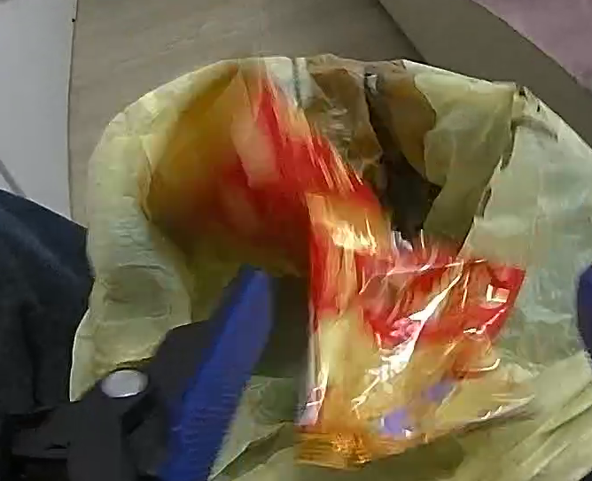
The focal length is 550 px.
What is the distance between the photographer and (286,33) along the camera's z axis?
1073mm

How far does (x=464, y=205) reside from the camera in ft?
0.766

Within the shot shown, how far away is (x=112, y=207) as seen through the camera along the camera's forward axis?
0.212m

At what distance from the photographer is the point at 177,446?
7.7 cm

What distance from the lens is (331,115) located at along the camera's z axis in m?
0.256

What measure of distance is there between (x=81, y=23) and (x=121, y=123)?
3.989 ft

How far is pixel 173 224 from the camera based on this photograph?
0.698 feet

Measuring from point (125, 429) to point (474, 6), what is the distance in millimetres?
723

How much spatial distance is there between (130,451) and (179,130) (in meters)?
0.158

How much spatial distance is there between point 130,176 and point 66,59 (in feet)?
3.500

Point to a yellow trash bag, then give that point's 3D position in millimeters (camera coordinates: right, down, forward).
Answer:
(564, 179), at (94, -20, 175)

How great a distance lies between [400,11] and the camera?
929mm

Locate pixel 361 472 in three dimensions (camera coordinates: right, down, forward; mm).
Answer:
(16, 71, 155)

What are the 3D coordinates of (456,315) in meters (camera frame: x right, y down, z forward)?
(0.048, 0.024, 0.160)

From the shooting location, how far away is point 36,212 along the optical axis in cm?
36.5

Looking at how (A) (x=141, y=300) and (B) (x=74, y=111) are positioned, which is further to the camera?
(B) (x=74, y=111)

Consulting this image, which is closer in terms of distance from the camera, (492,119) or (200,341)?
(200,341)

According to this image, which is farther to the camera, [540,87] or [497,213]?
[540,87]
